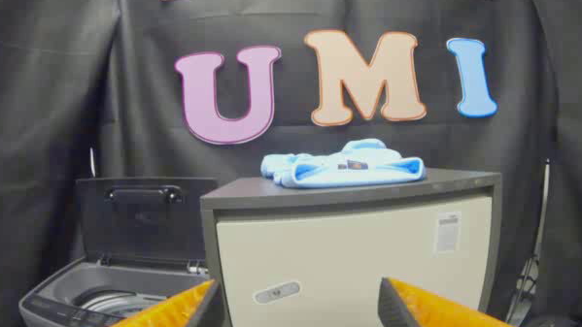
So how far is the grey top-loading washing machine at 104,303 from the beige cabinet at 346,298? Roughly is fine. 56 cm.
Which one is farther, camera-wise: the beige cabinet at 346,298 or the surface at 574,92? The surface at 574,92.
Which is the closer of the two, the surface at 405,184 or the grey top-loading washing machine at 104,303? The surface at 405,184.
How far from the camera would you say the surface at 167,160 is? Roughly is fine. 90 cm.
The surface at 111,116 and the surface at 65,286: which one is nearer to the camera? The surface at 65,286.
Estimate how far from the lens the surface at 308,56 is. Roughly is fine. 85 cm.
